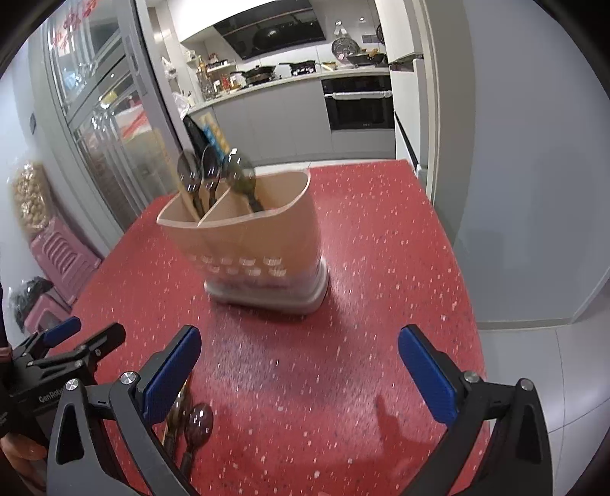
nearer to lens (the beige two-compartment utensil holder at pixel column 259, row 243 / the oven at pixel column 358, row 103): the beige two-compartment utensil holder
true distance the oven at pixel column 358, row 103 to the beige two-compartment utensil holder at pixel column 259, row 243: 181.3 cm
3D distance between the red speckled table at pixel column 381, row 267 and the spot at pixel column 487, row 226: 33.0 cm
dist the spot at pixel column 227, row 344 to the spot at pixel column 348, row 410: 14.8 cm
range the spot at pixel column 377, row 72 to the spot at pixel column 360, row 431: 195.0 cm
the red speckled table at pixel column 381, row 267 camera range: 27.6 cm
farther one between the spot at pixel column 377, row 72 and the spot at pixel column 204, row 384: the spot at pixel column 377, row 72
nearer the camera, the spot at pixel column 360, row 431 or the spot at pixel column 148, row 191: the spot at pixel column 360, row 431
